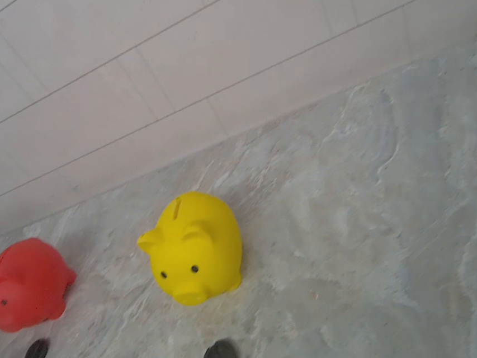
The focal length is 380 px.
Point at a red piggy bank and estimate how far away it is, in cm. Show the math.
Pixel: (25, 284)
Edges: (0, 255), (50, 318)
Apparent size = √((50 - 0)² + (318 - 255)²) = 80 px
Physical size ≈ 10.8 cm
Depth = focal length · physical size / apparent size = 380 · 10.8 / 80 = 51.3 cm
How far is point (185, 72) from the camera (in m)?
0.590
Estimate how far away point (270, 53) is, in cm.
57.3
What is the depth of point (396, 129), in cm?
47.0
